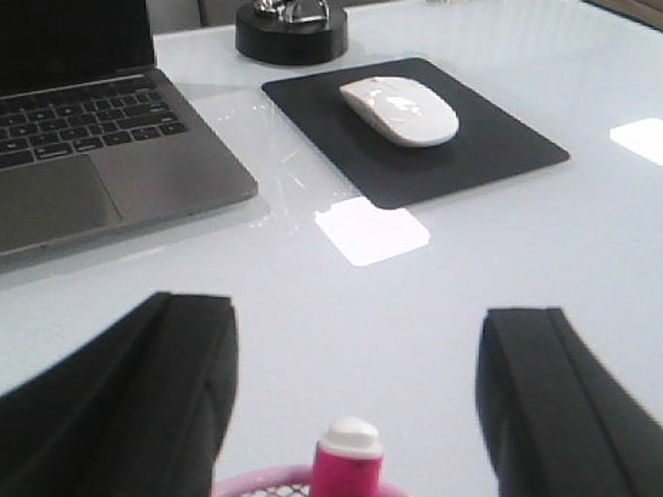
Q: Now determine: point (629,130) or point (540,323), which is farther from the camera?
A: point (629,130)
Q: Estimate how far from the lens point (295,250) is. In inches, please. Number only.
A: 16.2
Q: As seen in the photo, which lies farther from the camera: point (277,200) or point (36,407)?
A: point (277,200)
